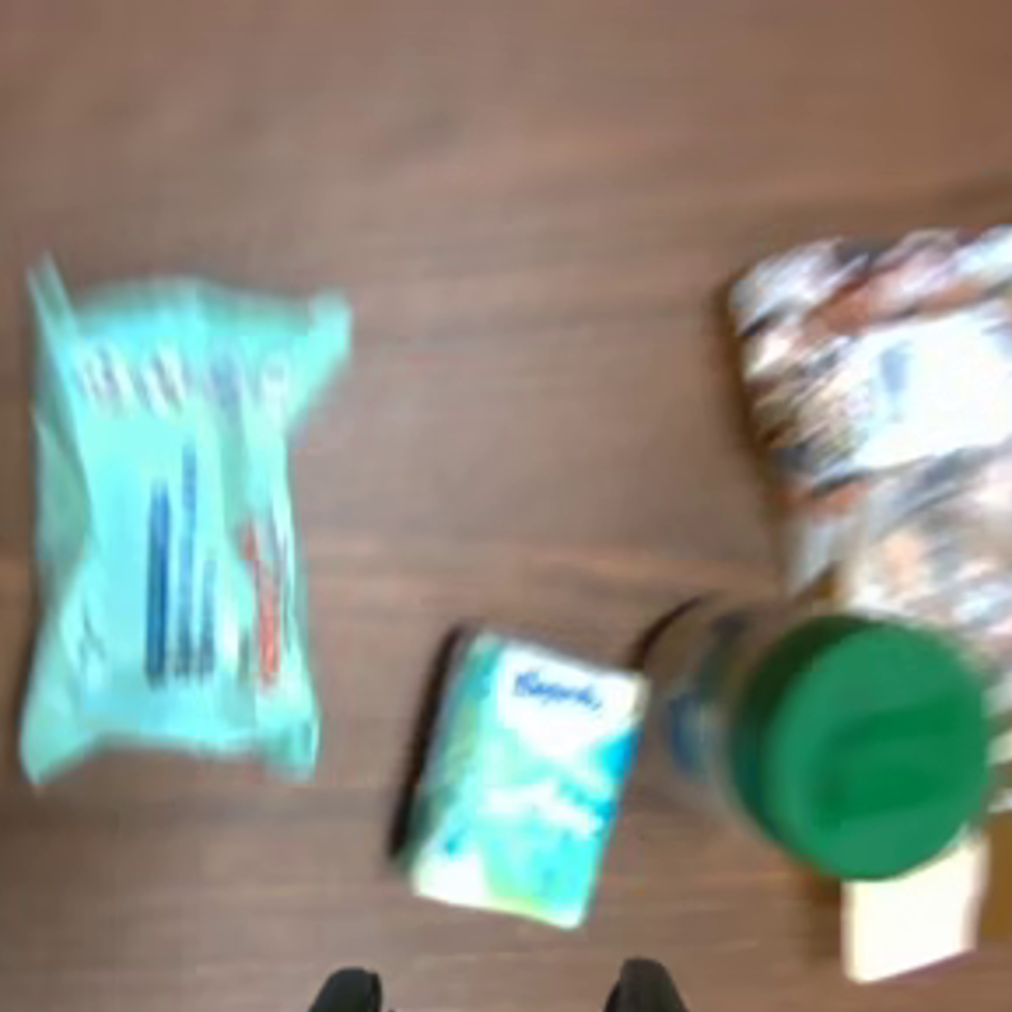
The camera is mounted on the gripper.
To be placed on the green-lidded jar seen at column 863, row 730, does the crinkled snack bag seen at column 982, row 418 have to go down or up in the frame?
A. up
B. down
B
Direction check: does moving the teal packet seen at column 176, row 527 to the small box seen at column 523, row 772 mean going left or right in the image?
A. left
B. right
B
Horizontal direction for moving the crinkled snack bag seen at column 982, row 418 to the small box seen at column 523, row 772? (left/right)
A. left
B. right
A
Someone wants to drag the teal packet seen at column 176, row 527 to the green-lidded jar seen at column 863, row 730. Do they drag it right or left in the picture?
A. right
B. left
A
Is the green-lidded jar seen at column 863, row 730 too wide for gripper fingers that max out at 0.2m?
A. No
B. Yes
A
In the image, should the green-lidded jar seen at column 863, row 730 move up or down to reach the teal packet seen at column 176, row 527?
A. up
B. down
A
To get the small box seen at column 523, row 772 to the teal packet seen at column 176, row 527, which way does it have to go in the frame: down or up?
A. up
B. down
A
